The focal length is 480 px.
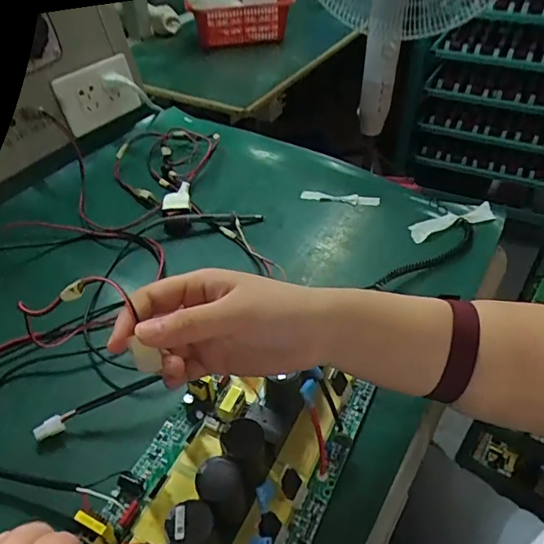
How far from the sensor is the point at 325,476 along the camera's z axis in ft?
1.157

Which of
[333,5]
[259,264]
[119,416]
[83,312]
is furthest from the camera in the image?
[333,5]

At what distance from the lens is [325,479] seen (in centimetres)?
35.2

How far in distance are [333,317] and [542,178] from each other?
4.084 ft

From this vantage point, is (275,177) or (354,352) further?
(275,177)

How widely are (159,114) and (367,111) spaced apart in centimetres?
42.8

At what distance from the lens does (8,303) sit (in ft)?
1.561

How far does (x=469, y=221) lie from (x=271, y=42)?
1.766 feet

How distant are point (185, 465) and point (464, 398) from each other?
0.206 meters

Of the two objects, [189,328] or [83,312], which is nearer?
[189,328]

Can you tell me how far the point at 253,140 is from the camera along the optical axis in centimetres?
66.0

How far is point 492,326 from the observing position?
324mm

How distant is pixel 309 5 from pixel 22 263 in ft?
2.128

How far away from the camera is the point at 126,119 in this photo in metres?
0.659

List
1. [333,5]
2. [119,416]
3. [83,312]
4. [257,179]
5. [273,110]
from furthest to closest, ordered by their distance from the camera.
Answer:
[273,110], [333,5], [257,179], [83,312], [119,416]

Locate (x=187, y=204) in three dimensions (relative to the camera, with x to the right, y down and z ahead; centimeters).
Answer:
(-9.4, -7.4, 53.5)

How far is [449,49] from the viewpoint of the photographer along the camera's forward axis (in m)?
1.057

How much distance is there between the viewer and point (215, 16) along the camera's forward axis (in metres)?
0.869

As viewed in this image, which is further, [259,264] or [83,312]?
[259,264]

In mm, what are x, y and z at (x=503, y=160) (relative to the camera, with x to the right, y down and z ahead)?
(629, -302, 1315)

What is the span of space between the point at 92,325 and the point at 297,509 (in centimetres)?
23.8

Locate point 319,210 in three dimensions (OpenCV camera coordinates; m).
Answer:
(0.056, -0.072, 0.567)

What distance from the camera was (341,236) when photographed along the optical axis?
1.755 feet
